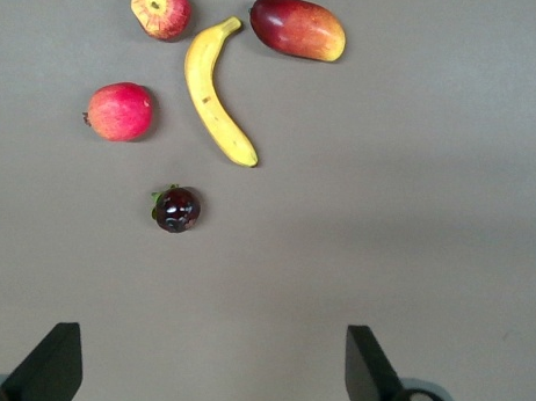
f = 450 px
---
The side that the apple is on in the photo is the left.
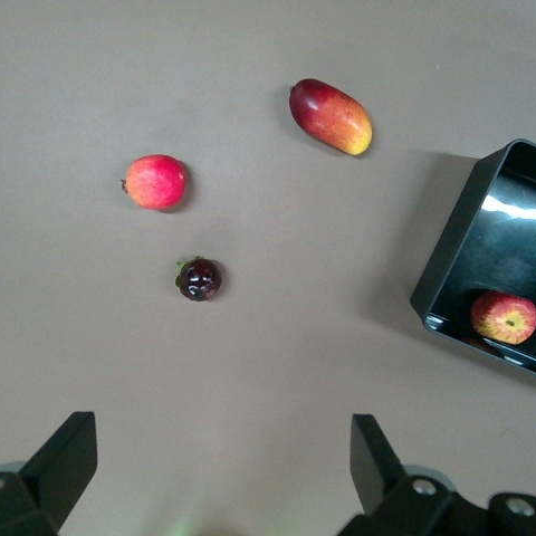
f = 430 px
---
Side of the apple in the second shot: right.
